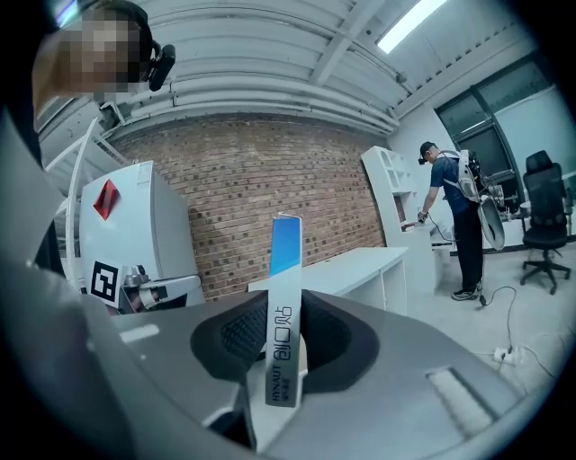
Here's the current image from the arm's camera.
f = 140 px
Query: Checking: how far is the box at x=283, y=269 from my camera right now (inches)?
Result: About 3.8 inches from the camera.
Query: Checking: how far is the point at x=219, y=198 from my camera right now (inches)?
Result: About 42.9 inches from the camera.
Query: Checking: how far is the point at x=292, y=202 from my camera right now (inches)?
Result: About 51.5 inches from the camera.
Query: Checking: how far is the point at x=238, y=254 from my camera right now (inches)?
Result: About 42.2 inches from the camera.
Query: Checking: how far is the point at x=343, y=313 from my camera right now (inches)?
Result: About 2.7 inches from the camera.
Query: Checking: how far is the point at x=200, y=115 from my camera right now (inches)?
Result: About 44.1 inches from the camera.
